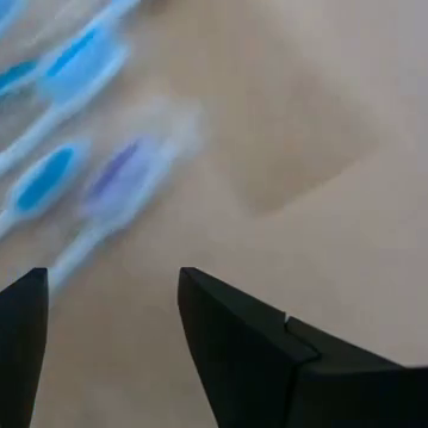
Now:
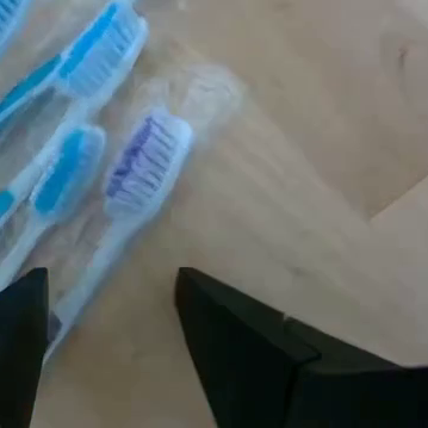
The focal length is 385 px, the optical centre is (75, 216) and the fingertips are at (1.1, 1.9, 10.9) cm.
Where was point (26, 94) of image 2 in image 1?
[7, 86]
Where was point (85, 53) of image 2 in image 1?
[68, 61]
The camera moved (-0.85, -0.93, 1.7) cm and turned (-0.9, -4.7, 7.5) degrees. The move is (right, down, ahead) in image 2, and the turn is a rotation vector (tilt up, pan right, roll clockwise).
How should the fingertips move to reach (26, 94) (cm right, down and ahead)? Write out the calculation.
Same point in image 1: (7, 86)
Lens distortion: too large to triangulate
Depth by eye: about 12.4 cm
Right of the camera = (x - centre x) * depth / focal length = (26 - 75) * 12.4 / 385 = -1.6 cm
Down from the camera = (y - centre y) * depth / focal length = (94 - 216) * 12.4 / 385 = -3.9 cm
From the fingertips = (right, down, depth) - fingertips = (-1.6, -3.9, 12.4) - (1.1, 1.9, 10.9) = (-2.7, -5.8, 1.5) cm
Between the fingers? no
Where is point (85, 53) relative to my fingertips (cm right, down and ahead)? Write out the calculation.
Same point in image 1: (68, 61)
Lens distortion: small
Corrected for the turn = (68, 61) rotated by (0.9, 4.7, -7.5) degrees = (79, 54)
Shift in x = 79 - 85 = -6 px, too small to triangulate
Depth by eye: about 11.9 cm
Right of the camera = (x - centre x) * depth / focal length = (85 - 75) * 11.9 / 385 = 0.3 cm
Down from the camera = (y - centre y) * depth / focal length = (53 - 216) * 11.9 / 385 = -5.0 cm
From the fingertips = (right, down, depth) - fingertips = (0.3, -5.0, 11.9) - (1.1, 1.9, 10.9) = (-0.8, -6.9, 1.0) cm
Between the fingers? no
